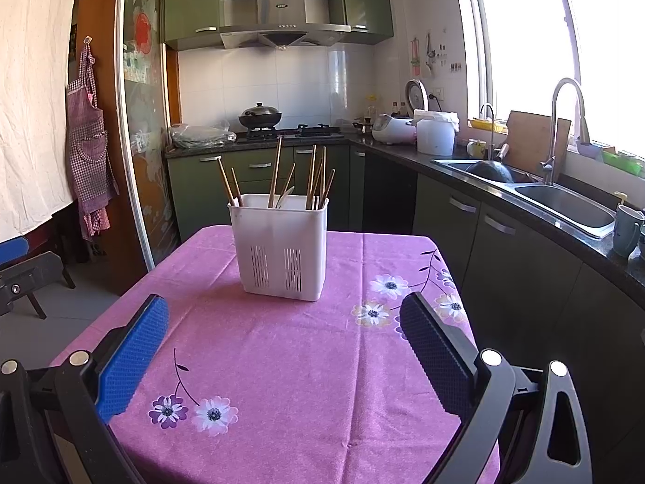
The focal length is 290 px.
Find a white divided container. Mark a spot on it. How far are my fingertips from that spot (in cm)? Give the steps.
Where the fingertips would meet: pixel (283, 298), depth ≈ 12.9 cm
White divided container: pixel (282, 245), depth ≈ 41.5 cm
Forward = object depth − fingertip depth = 41.5 − 12.9 = 28.6 cm
Right of the fingertips ≈ 0.1 cm
Down from the fingertips ≈ 0.1 cm
Distance = √(forward² + right² + down²) = √(28.6² + 0.1² + 0.1²) = 28.6 cm
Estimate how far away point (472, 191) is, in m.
0.750
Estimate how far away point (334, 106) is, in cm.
232.4
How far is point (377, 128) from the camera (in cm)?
157.1
